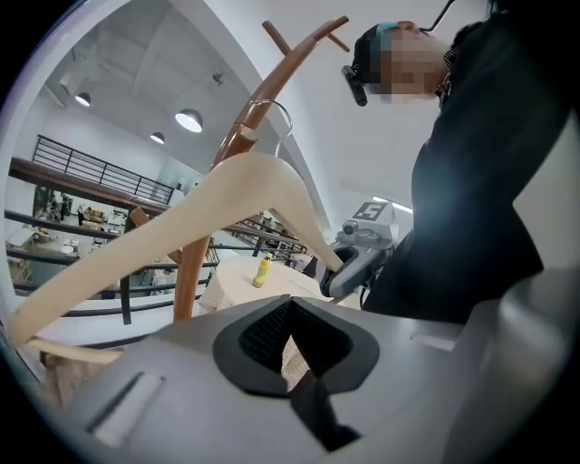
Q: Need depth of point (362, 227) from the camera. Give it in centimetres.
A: 22.5
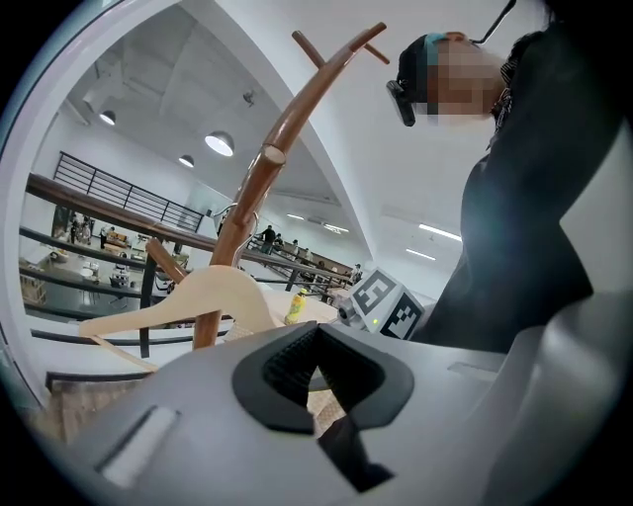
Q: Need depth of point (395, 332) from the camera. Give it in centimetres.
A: 14.0
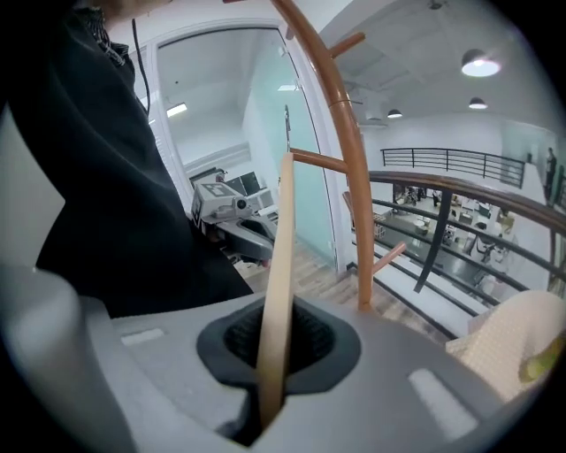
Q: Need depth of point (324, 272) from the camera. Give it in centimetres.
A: 148.7
